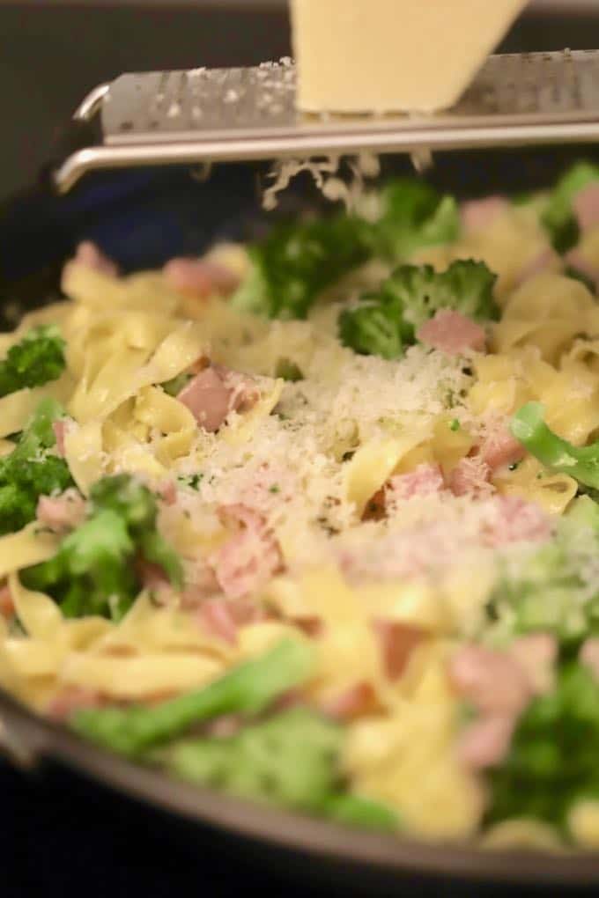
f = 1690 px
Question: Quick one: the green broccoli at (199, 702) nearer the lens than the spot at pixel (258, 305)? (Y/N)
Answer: Y.

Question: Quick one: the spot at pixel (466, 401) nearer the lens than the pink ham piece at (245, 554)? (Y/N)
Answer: N.

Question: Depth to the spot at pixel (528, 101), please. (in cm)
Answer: 42.5

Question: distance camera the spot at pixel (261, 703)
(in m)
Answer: 0.379

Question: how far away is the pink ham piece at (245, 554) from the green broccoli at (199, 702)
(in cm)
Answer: 6.3

